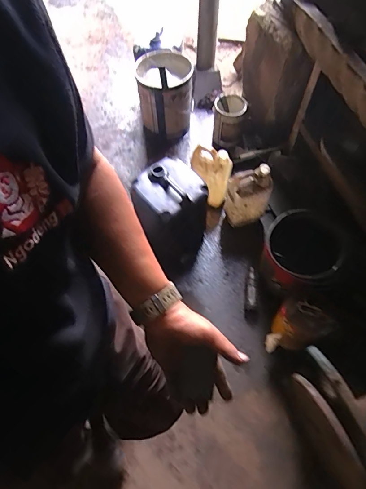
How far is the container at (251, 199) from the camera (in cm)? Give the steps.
Opposite edges: (246, 170), (246, 224)
Real size ≈ 24.1 cm
Size in pixels = 224 - 170 = 54 px
Focal length ≈ 350 px
Depth = focal length · real size / size in pixels = 350 · 24.1 / 54 = 156.2 cm
